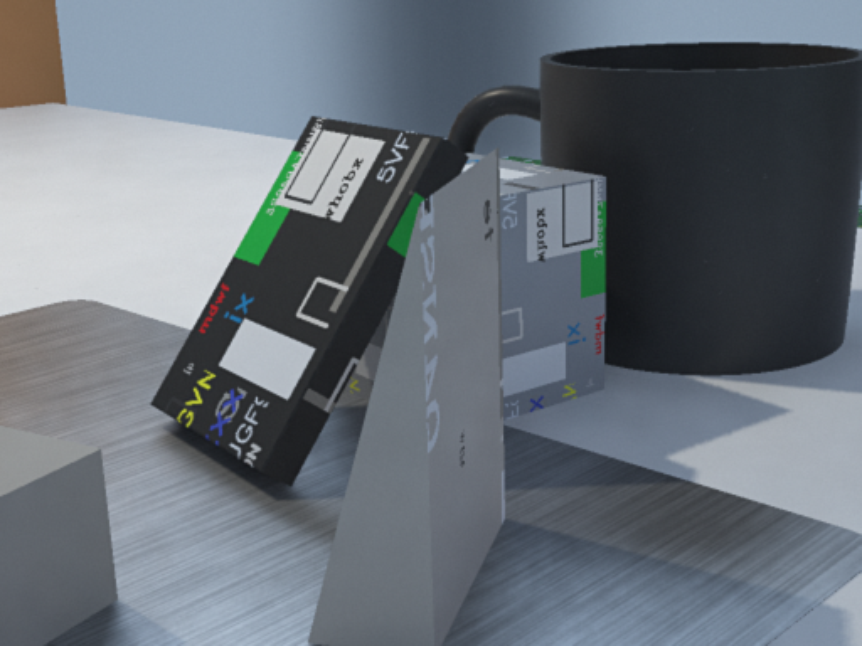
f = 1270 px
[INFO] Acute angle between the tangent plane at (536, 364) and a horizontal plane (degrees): 90
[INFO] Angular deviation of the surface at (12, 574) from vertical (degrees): 0
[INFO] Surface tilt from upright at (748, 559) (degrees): 90
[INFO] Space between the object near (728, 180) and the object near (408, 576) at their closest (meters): 0.10
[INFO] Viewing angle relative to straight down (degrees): 73
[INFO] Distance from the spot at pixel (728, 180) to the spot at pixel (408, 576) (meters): 0.17
